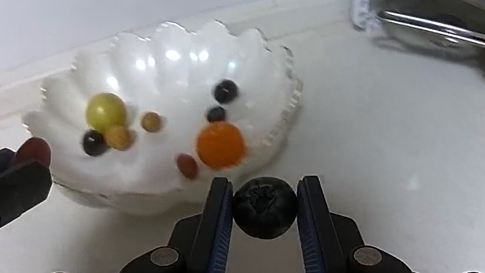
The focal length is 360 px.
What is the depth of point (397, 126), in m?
0.372
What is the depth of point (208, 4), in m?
0.502
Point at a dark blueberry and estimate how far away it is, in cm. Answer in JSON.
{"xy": [263, 206], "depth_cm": 11.2}
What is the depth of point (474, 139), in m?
0.341
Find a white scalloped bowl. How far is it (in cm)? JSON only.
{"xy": [165, 55], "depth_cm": 45.2}
